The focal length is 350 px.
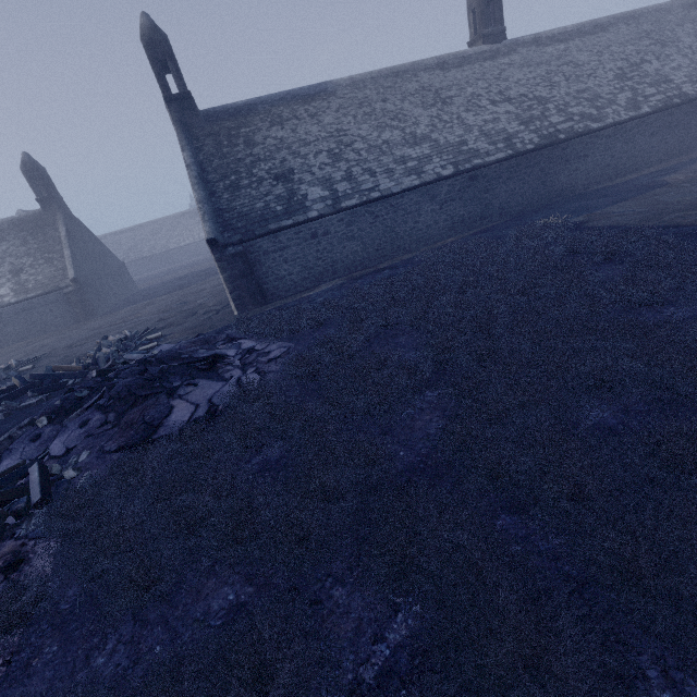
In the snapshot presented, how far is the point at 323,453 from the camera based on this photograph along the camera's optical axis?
4.57 m

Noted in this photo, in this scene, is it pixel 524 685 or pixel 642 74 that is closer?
pixel 524 685

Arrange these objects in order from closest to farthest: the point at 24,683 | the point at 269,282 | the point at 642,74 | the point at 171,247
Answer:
the point at 24,683 → the point at 269,282 → the point at 642,74 → the point at 171,247

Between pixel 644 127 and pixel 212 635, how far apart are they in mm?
27860

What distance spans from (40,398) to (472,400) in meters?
13.4

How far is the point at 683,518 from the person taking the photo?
283 cm

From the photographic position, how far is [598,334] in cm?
543

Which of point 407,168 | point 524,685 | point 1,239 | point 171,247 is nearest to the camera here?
point 524,685

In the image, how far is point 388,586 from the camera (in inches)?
120

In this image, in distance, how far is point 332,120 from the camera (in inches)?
703

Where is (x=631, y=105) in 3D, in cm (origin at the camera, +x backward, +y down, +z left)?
(-1894, -1323, -1536)

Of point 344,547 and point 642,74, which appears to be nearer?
point 344,547

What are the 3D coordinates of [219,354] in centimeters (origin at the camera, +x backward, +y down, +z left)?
(-979, 17, 363)

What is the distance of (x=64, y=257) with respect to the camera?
27.5 metres

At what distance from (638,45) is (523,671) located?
110ft

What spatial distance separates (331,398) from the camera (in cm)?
591

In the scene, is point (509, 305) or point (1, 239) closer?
point (509, 305)

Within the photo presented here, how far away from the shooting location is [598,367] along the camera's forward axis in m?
4.82

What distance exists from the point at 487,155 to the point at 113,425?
1875cm

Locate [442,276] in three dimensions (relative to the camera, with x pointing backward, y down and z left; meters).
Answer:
(-11.05, -2.30, -2.99)

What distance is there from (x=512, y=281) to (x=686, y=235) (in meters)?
5.14

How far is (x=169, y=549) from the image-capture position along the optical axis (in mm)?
3971

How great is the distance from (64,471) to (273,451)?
13.4 feet
